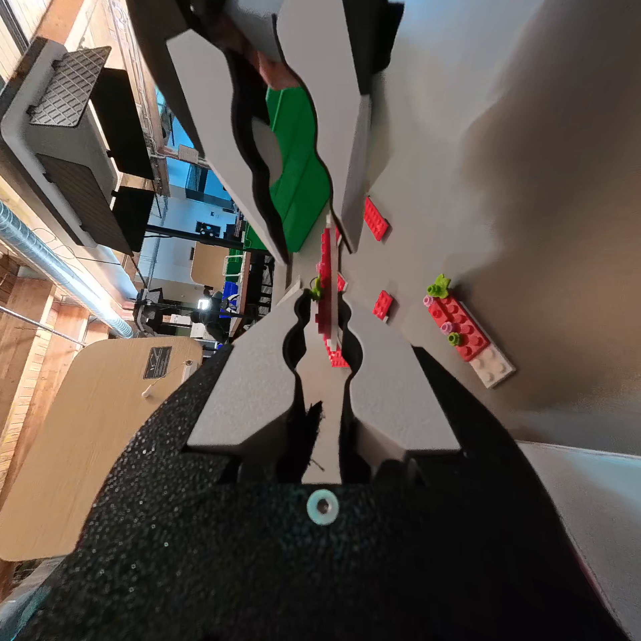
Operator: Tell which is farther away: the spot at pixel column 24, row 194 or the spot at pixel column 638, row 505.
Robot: The spot at pixel column 24, row 194
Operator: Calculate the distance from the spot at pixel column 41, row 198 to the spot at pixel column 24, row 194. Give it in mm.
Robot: 3652 millimetres
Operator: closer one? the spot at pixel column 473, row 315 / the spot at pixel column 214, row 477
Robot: The spot at pixel column 214, row 477
